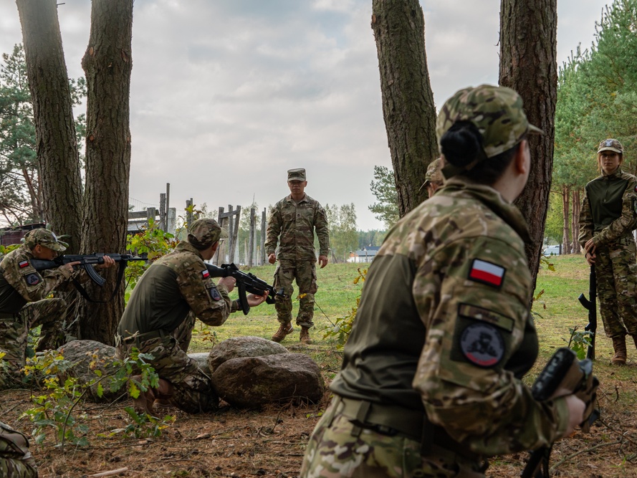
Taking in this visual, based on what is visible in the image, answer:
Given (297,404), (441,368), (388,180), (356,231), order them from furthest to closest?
(356,231) > (388,180) > (297,404) > (441,368)

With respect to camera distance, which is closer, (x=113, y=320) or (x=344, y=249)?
(x=113, y=320)

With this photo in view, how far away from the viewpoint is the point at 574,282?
19076 millimetres

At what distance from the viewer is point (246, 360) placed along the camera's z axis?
17.8 ft

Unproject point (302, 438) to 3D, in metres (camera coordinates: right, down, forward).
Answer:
(-0.12, 1.44, 4.43)

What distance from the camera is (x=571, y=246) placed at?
4190 cm

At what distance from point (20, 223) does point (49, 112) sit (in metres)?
24.7

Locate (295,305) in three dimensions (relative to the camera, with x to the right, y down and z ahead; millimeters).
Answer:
(-593, 1728, 15870)

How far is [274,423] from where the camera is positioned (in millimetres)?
4916

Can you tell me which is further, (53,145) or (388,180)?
(388,180)

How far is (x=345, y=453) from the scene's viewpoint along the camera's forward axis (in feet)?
5.41

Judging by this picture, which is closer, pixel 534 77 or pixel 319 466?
pixel 319 466

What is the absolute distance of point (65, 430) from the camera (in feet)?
14.1

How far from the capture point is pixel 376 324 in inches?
66.1

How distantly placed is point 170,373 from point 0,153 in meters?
27.3

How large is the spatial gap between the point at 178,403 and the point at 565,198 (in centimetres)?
3210

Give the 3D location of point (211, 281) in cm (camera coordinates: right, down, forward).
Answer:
(-90, 36, 515)

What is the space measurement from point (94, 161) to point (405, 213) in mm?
3865

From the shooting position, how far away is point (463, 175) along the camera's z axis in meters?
1.75

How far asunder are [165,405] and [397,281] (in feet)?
14.4

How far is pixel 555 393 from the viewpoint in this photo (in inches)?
63.6

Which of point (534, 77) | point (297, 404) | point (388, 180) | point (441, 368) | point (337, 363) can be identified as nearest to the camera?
point (441, 368)

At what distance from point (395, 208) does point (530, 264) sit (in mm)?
38528
